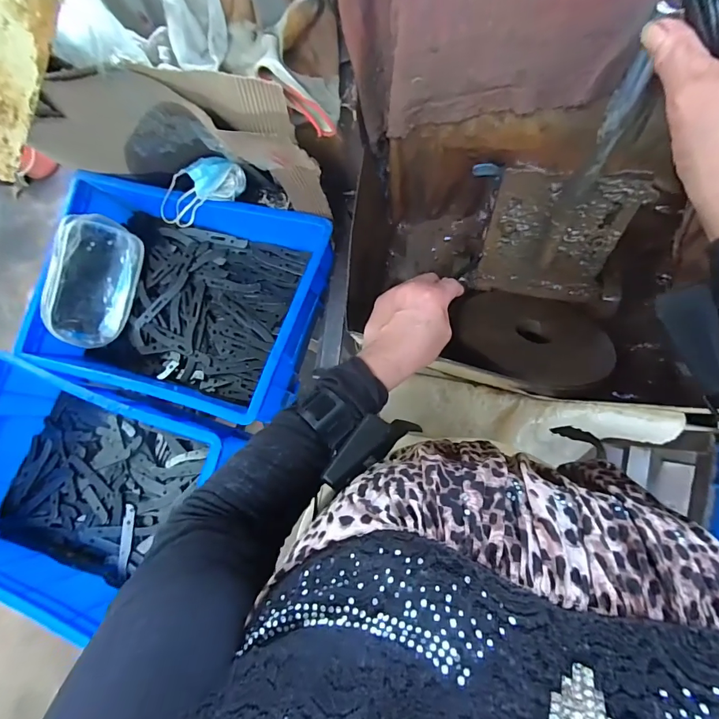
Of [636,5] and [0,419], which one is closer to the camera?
[636,5]

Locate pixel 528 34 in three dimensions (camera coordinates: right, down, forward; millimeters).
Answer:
(136, -262, 326)

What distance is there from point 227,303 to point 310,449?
404 millimetres

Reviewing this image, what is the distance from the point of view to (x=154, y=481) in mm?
627

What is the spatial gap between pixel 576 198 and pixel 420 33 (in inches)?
8.62

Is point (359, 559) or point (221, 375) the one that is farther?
point (221, 375)

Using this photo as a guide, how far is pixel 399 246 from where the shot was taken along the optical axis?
2.135 feet

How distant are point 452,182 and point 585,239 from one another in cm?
17.6

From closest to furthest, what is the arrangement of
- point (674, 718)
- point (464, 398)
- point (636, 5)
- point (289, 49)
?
point (674, 718)
point (636, 5)
point (289, 49)
point (464, 398)

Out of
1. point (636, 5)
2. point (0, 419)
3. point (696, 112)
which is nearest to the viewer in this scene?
point (696, 112)

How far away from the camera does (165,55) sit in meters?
0.407

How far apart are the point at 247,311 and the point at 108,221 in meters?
0.250

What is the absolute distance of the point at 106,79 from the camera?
0.411 meters

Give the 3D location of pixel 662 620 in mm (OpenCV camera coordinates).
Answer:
(130, 112, 174)

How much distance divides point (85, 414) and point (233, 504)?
0.545m

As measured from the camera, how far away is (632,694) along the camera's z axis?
0.515ft

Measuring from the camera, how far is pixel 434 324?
0.390 metres

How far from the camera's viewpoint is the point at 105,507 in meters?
0.626

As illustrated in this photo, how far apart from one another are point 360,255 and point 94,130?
368mm

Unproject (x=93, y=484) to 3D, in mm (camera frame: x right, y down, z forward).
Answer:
(-420, 197, 639)

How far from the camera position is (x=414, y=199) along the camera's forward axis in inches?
22.59

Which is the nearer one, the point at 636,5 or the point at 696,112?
the point at 696,112

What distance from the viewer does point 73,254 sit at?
0.606 meters
